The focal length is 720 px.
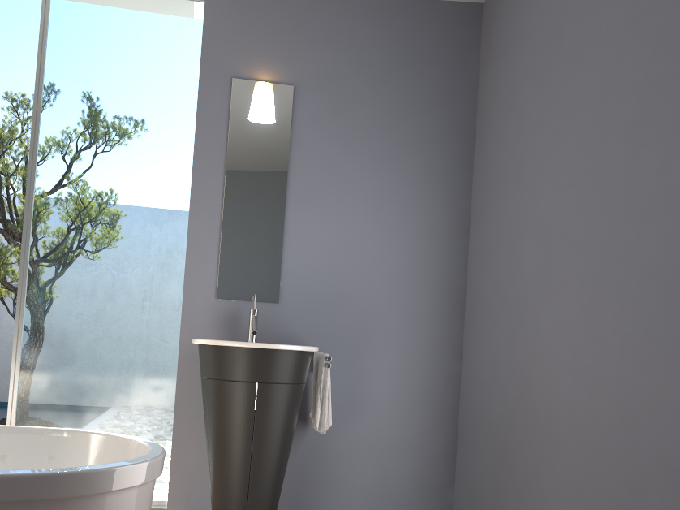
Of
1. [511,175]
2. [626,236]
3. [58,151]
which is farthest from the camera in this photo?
[58,151]

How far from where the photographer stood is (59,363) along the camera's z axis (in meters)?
3.97

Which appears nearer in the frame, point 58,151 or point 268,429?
point 268,429

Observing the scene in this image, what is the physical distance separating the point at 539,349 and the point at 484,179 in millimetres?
1271

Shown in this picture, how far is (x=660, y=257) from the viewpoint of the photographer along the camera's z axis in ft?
8.21

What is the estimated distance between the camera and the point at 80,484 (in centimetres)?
166

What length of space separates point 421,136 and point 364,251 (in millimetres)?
780

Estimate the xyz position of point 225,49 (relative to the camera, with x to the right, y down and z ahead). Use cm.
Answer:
(-65, -117, 424)

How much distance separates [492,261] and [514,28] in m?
1.27

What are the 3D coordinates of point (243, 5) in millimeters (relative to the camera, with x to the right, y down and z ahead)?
(-560, -1432, 4292)

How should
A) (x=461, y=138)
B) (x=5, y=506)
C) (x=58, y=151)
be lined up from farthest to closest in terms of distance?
(x=461, y=138), (x=58, y=151), (x=5, y=506)

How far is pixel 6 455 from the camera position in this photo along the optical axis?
232cm

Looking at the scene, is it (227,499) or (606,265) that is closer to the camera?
(606,265)

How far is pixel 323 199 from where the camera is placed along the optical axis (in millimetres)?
4245

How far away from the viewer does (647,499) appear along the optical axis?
2.40 metres

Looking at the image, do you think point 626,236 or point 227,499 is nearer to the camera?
point 626,236

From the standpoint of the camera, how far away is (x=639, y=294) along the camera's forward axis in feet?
8.53

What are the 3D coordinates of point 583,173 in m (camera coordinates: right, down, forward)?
(1.04, -0.34, 3.10)

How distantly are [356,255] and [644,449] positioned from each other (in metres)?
2.14

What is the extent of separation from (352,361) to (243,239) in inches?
37.2

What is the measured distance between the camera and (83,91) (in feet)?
13.7

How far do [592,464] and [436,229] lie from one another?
6.27 ft

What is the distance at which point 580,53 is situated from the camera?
3257mm
